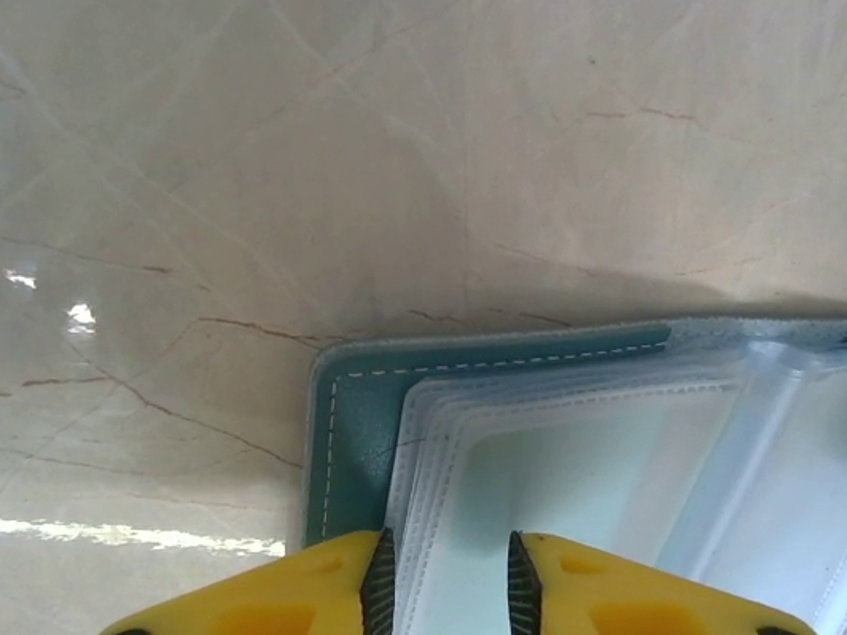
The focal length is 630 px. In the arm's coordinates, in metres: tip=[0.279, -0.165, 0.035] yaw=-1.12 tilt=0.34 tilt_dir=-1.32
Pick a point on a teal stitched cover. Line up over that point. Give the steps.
Teal stitched cover: at (338, 438)
Spot straight below the gripper: (439, 532)
Offset right in the picture ≈ -0.013 m
Offset up in the picture ≈ 0.015 m
Picture right, in the arm's axes = (cos(yaw), sin(yaw)) = (cos(-1.12), sin(-1.12)) = (0.436, -0.900)
Picture up, in the arm's axes = (-sin(yaw), cos(yaw)) = (0.900, 0.436)
Move = offset right × picture right + offset up × picture up = -0.013 × (0.436, -0.900) + 0.015 × (0.900, 0.436) = (0.008, 0.018) m
Goal = tip + move = (0.279, -0.165) + (0.008, 0.018) = (0.287, -0.147) m
Distance to move = √(0.008² + 0.018²) = 0.01970 m
Lined up before moving (within 0.02 m)? 0.01970 < 0.02, so yes
